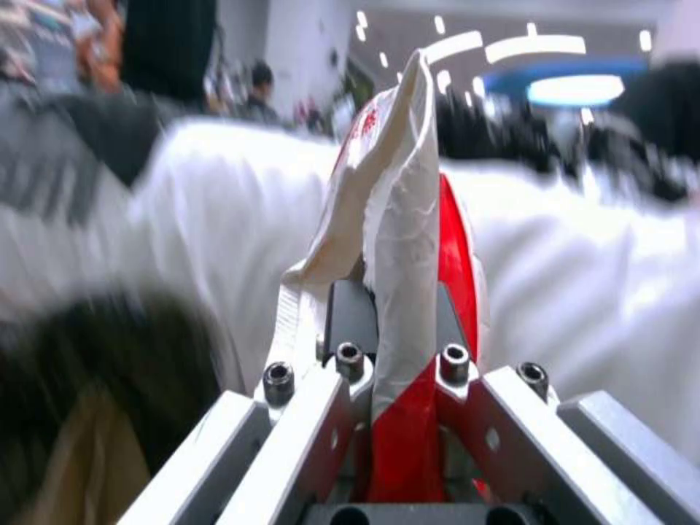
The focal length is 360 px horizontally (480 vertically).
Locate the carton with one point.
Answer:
(408, 241)

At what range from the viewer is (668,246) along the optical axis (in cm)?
22.0

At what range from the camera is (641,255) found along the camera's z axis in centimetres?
22.1

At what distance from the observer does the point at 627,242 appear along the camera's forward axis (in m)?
0.229

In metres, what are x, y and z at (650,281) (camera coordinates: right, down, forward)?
(0.178, 0.009, 0.211)

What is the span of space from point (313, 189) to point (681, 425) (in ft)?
0.903

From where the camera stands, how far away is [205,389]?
35.0 cm

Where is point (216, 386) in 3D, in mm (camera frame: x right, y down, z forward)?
(-131, 92, 346)

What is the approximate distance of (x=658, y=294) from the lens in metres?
0.205

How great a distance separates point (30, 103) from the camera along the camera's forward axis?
1.625 ft

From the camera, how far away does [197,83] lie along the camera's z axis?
1.304m

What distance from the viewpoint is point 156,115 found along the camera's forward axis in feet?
1.380
